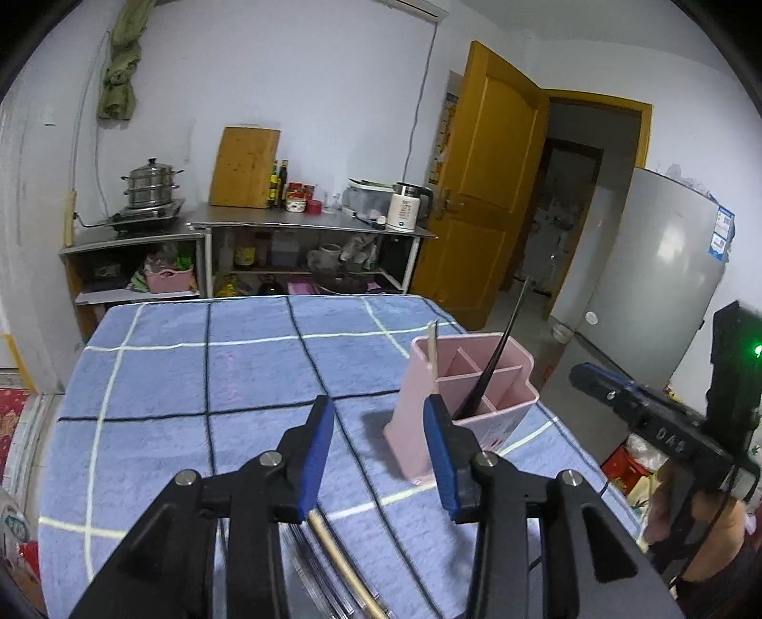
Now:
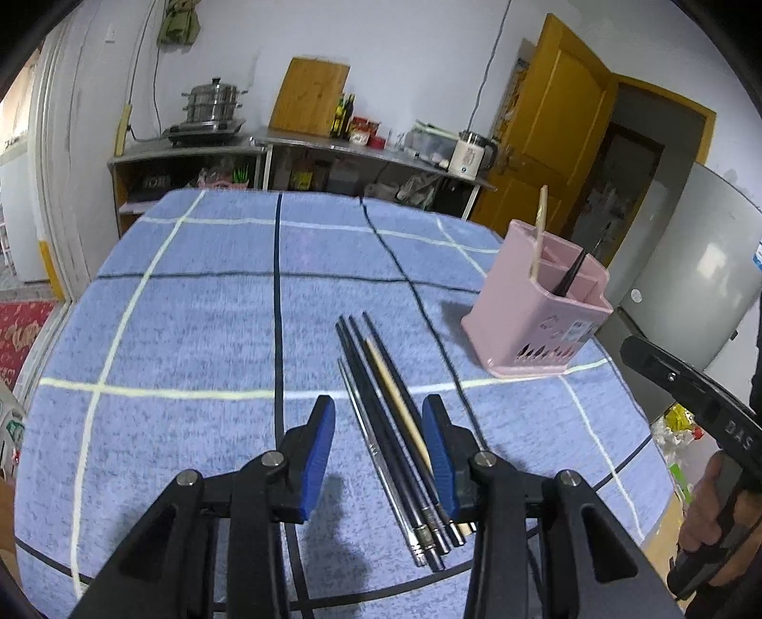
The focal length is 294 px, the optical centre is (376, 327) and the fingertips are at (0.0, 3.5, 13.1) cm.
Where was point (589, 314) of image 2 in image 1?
[508, 414]
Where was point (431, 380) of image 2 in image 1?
[351, 503]
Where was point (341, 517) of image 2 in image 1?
out of view
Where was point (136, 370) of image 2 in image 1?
[112, 515]
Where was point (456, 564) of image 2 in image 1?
out of view
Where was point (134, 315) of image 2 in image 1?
[98, 465]
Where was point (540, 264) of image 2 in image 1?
[444, 384]
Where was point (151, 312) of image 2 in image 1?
[111, 462]
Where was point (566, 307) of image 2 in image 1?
[473, 425]
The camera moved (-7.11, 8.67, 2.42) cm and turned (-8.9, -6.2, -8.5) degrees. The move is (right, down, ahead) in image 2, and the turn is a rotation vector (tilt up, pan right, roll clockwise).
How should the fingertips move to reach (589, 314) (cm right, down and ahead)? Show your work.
In image 1: (508, 414)
Lens distortion: too large to triangulate
Estimated depth ≈ 25.5 cm
Right of the camera ≈ 23.0 cm
Down from the camera ≈ -1.4 cm
From the fingertips = (right, down, depth) - fingertips = (23.0, -1.4, 25.5) - (0.0, 3.5, 13.1) = (23.0, -4.9, 12.4) cm
If I closed now, would that point be between the fingertips? no
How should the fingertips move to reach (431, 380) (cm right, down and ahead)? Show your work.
In image 1: (351, 503)
Lens distortion: too large to triangulate
Estimated depth ≈ 26.7 cm
Right of the camera ≈ 5.1 cm
Down from the camera ≈ 5.0 cm
From the fingertips = (right, down, depth) - fingertips = (5.1, 5.0, 26.7) - (0.0, 3.5, 13.1) = (5.1, 1.5, 13.6) cm
If I closed now, would that point be between the fingertips? no
